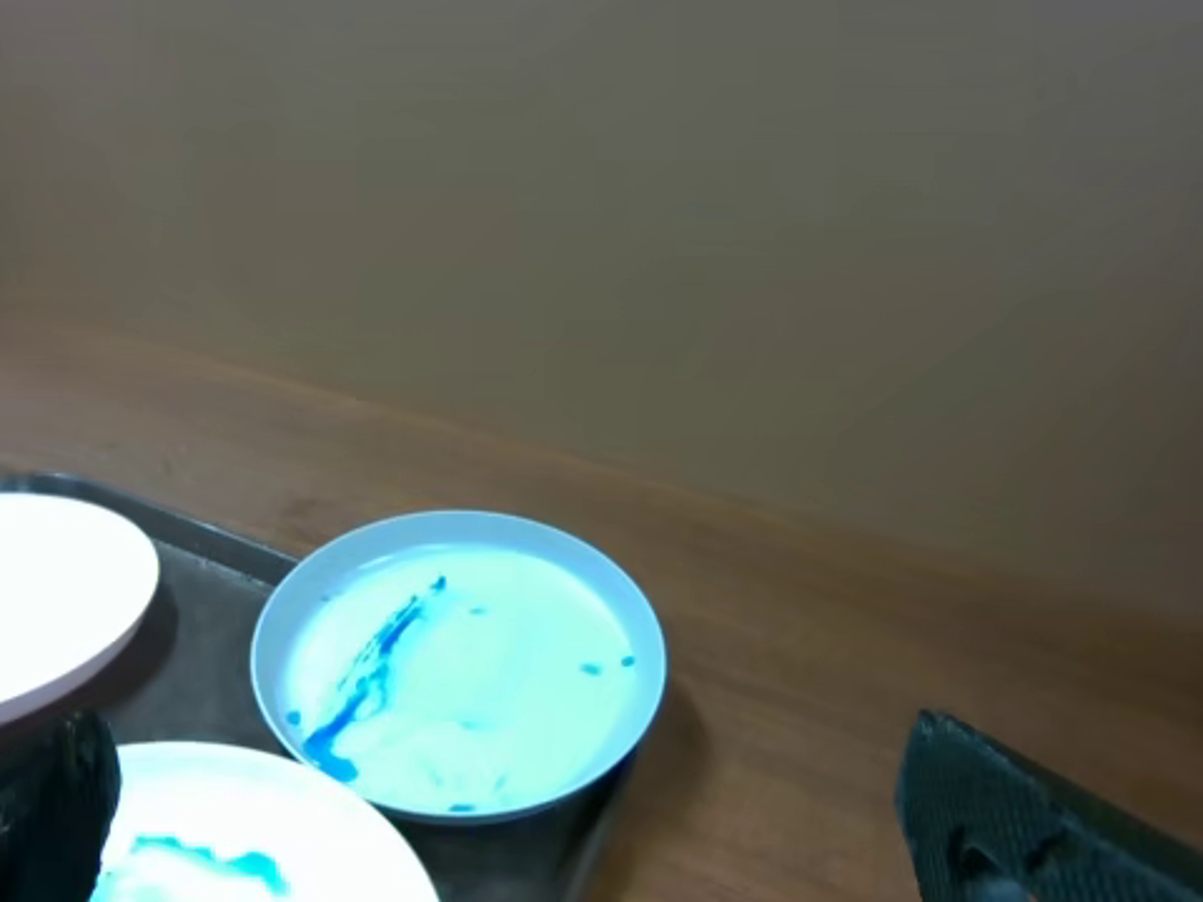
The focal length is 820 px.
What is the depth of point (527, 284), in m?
0.618
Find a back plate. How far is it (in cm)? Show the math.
Pixel: (459, 662)
Endpoints: (251, 666), (665, 666)
Size in the image = 665 - 251 = 414 px
True size ~ 18.0 cm
Distance = focal length * true size / size in the image = 820 * 18.0 / 414 = 35.7 cm
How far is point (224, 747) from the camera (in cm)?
30.1
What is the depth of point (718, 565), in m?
0.523
